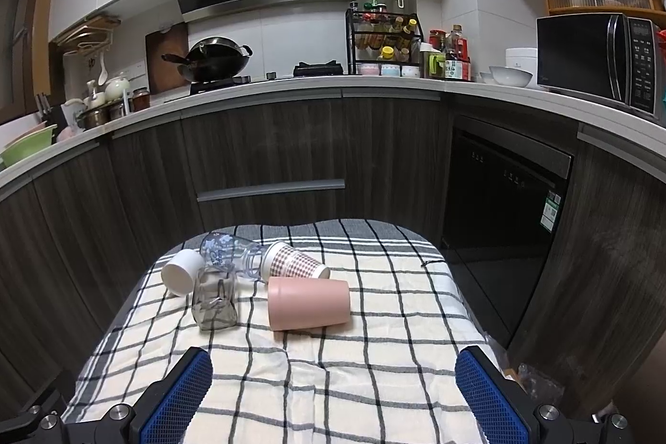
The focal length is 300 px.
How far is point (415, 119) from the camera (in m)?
0.94
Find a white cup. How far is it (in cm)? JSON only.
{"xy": [179, 274], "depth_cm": 44.0}
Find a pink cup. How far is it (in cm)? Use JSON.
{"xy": [298, 302], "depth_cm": 36.9}
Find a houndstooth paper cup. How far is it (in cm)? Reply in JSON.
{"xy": [282, 261], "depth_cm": 44.3}
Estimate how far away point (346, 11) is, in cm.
107.8
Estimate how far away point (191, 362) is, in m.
0.09
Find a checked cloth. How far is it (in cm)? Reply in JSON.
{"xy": [341, 439], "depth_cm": 26.4}
